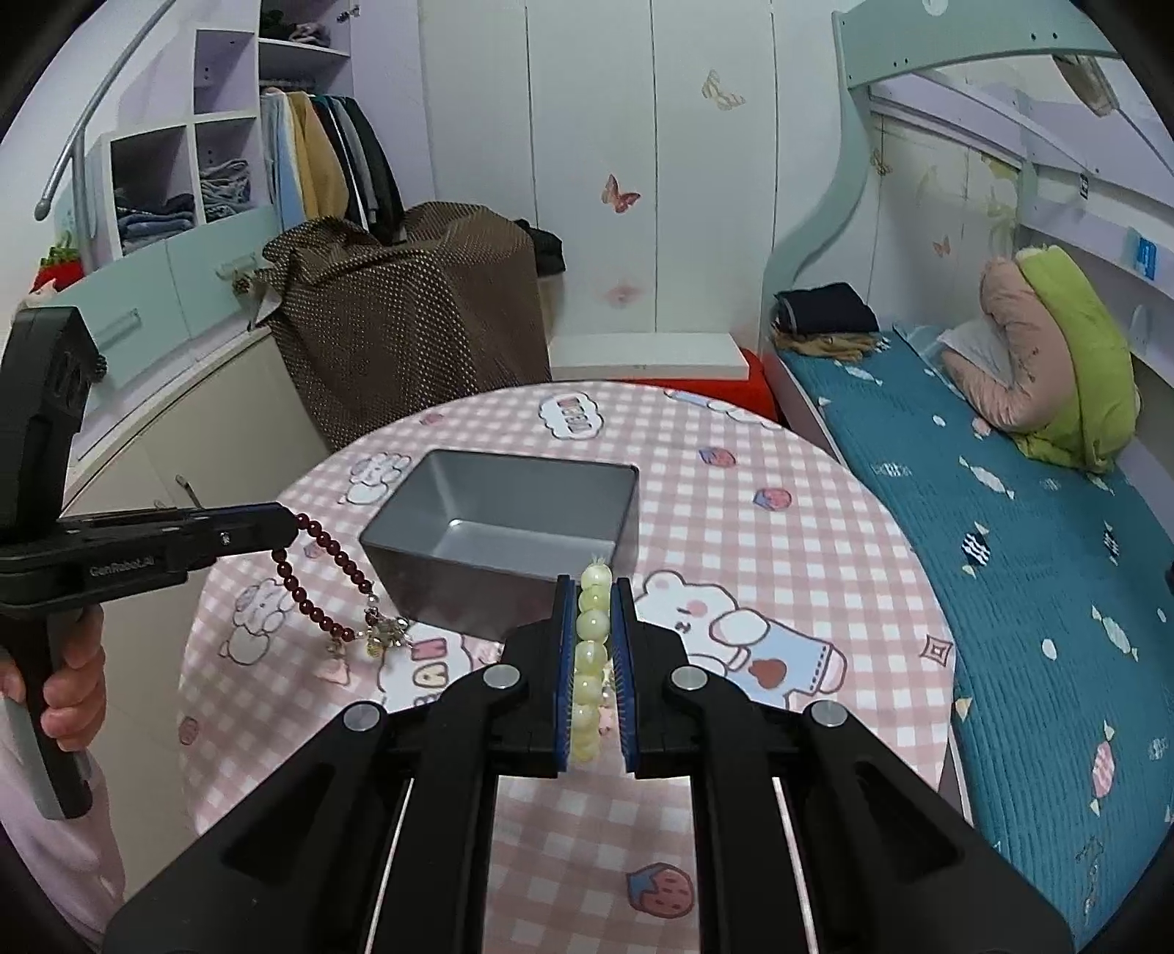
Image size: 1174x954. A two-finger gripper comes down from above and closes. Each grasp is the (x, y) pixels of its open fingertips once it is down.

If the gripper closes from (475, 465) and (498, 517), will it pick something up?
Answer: Yes

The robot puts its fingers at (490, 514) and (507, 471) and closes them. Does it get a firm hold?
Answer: Yes

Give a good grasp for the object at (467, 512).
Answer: [[588, 561], [659, 575]]

